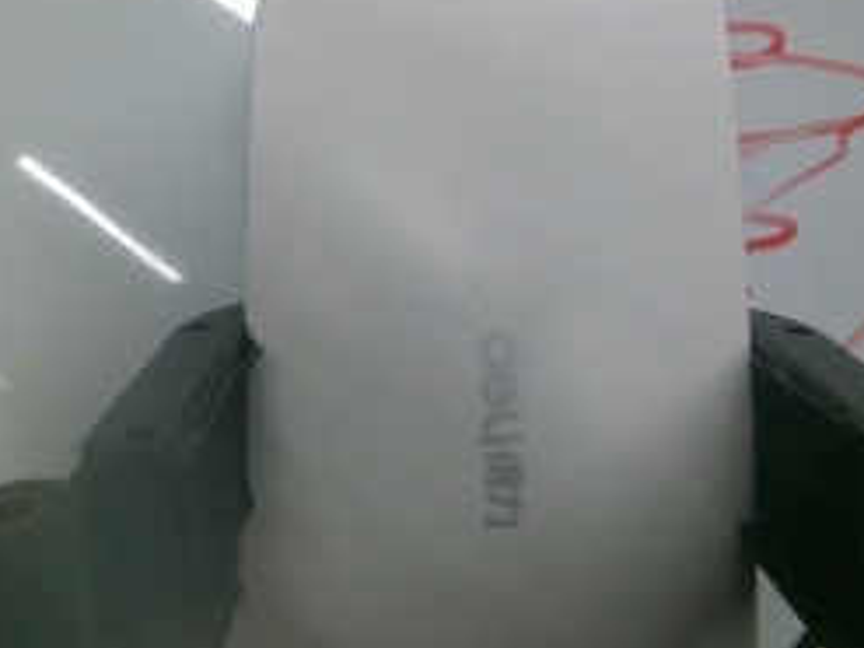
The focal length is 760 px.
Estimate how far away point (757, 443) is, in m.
0.087
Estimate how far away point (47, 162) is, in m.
0.135
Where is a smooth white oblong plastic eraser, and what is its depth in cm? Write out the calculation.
Location: (498, 579)
Opposite edges: (253, 325), (746, 325)
Span in pixels = 746 − 253 = 493 px
Actual span ≈ 5.7 cm
Distance from the camera = focal length × actual span ÷ span in pixels = 760 × 5.7 ÷ 493 = 8.8 cm
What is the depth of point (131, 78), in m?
0.136
